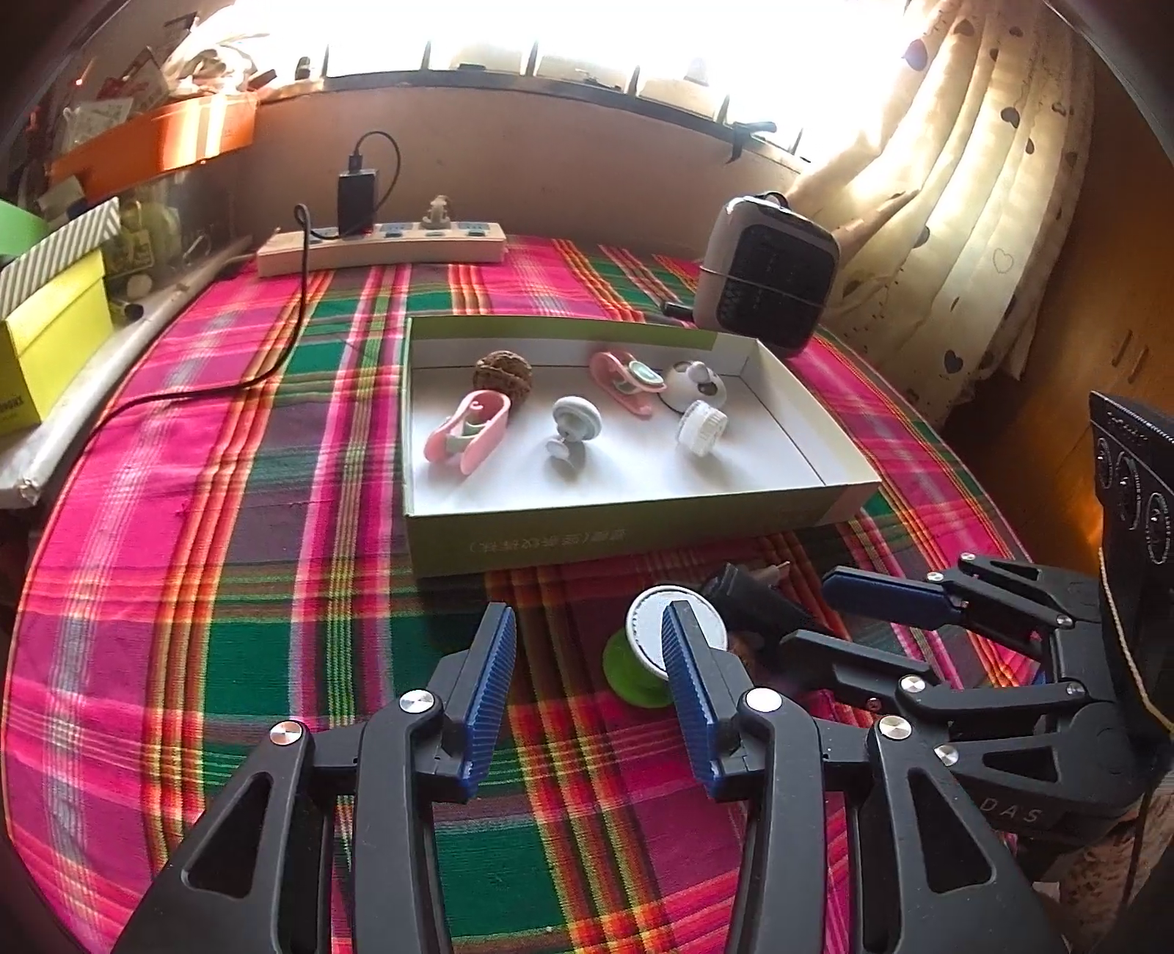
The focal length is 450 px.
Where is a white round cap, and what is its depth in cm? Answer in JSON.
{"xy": [646, 610], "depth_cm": 13.6}
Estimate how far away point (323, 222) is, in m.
0.441
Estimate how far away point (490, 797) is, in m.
0.114
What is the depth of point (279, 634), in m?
0.129
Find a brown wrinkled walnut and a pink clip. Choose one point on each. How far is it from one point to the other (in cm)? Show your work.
Brown wrinkled walnut: at (507, 372), depth ≈ 21.8 cm
Pink clip: at (470, 435), depth ≈ 19.9 cm
Offset across the image ≈ 3.7 cm
Depth offset = 21.8 - 19.9 = 1.9 cm
Total distance = √(offset across the image² + depth offset²) = √(3.7² + 1.9²) = 4.2 cm
